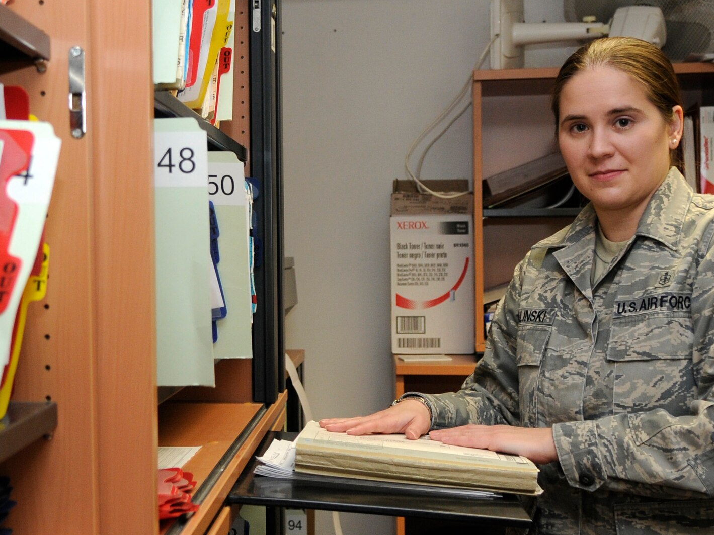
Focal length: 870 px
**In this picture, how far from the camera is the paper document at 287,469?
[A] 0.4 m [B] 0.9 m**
[B] 0.9 m

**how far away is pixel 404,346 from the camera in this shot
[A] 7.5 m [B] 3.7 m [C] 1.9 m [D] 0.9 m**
[C] 1.9 m

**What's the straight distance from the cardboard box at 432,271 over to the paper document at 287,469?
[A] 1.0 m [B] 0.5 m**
[A] 1.0 m

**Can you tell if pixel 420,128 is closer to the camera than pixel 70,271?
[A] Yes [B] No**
[B] No

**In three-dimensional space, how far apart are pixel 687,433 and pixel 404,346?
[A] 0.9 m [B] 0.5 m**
[A] 0.9 m

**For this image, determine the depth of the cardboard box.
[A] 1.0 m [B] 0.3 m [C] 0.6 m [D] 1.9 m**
[D] 1.9 m

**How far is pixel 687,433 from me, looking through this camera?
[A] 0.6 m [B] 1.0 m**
[B] 1.0 m

